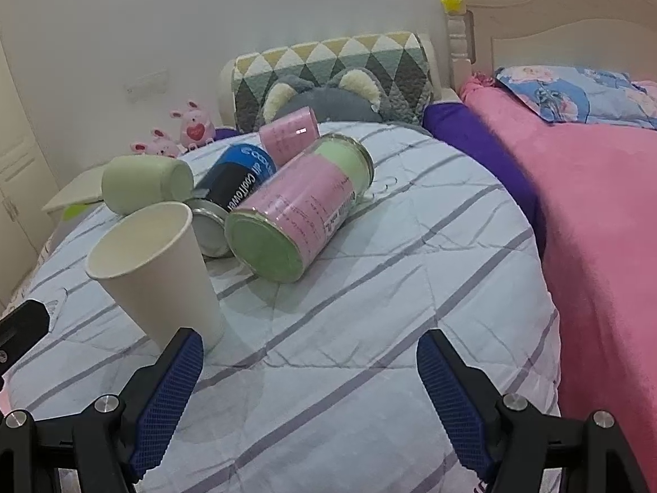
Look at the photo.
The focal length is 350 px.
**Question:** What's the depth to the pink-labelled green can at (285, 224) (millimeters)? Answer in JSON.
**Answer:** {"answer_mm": 222}

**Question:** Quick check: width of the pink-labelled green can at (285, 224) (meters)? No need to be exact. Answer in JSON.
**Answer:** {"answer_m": 0.06}

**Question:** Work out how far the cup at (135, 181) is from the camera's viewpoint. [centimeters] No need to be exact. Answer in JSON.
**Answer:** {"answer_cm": 36}

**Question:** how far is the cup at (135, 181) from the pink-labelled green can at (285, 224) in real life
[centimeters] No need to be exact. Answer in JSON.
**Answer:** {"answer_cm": 24}

